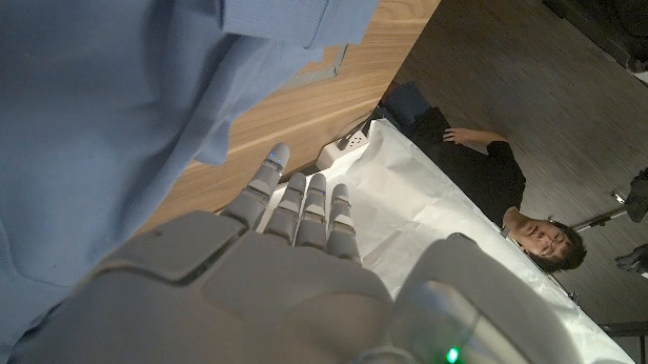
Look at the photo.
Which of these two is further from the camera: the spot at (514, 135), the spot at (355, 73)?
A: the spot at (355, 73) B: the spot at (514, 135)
B: the spot at (514, 135)
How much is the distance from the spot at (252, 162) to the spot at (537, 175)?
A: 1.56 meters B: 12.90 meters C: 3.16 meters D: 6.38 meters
A: 1.56 meters
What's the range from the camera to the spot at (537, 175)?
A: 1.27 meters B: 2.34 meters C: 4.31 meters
A: 1.27 meters
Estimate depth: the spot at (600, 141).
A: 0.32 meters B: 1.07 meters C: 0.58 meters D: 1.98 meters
B: 1.07 meters
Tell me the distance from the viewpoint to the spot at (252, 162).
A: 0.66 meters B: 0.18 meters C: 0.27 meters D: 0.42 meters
D: 0.42 meters
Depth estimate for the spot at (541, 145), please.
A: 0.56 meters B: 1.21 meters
B: 1.21 meters
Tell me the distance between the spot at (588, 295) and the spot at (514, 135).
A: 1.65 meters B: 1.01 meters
B: 1.01 meters
